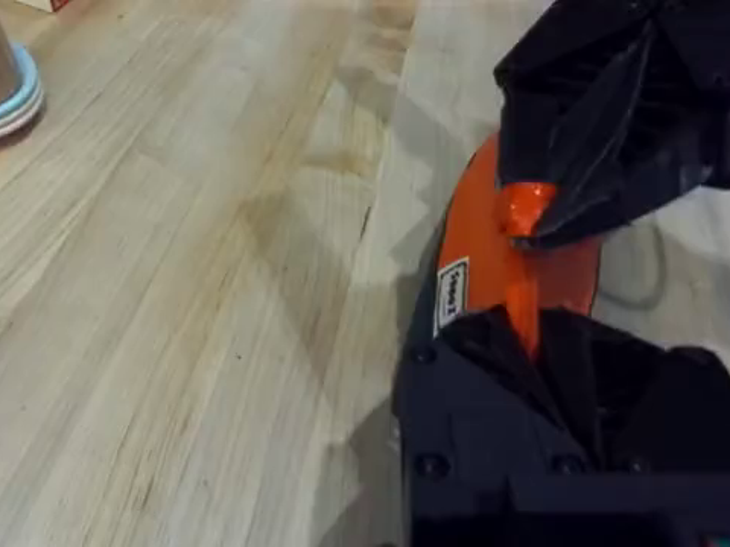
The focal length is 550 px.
how far away is the spot at pixel (513, 63) from the camera in this shot 19.8 cm
The spot at pixel (269, 32) and the spot at pixel (367, 230): which of them is farther from the lens? the spot at pixel (269, 32)
The spot at pixel (415, 263) vs the spot at pixel (622, 196), which is nearer the lens? the spot at pixel (622, 196)
What depth would a depth sensor at the camera report for the spot at pixel (93, 281)? 26.3 cm
How much distance separates the camera from the spot at pixel (120, 219)? 28.7 cm
Measure how far the spot at pixel (120, 219) and the spot at pixel (513, 63) are from each other. 20.4 cm
What is the direct line distance between the spot at pixel (367, 230) and the spot at pixel (93, 281)? 14.0 cm
